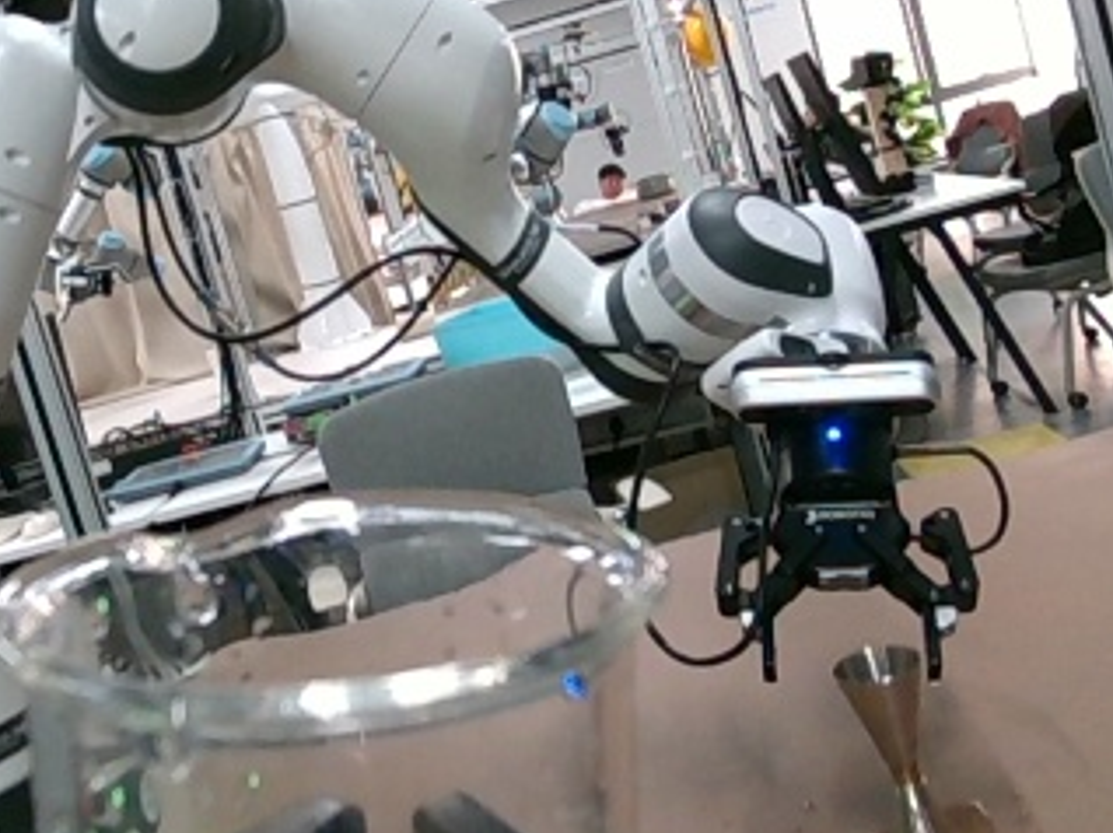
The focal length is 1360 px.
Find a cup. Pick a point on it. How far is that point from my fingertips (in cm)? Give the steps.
Where the fingertips would meet: pixel (401, 810), depth ≈ 16.4 cm
Cup: pixel (337, 722), depth ≈ 9.0 cm
Forward = object depth - fingertip depth = 9.0 - 16.4 = -7.4 cm
Right of the fingertips ≈ 0.1 cm
Down from the fingertips ≈ -3.3 cm
Total distance = √(forward² + right² + down²) = √((-7.4)² + 0.1² + (-3.3)²) = 8.1 cm
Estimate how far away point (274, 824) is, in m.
0.091
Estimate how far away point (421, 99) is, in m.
0.843
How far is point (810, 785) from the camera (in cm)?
85.5
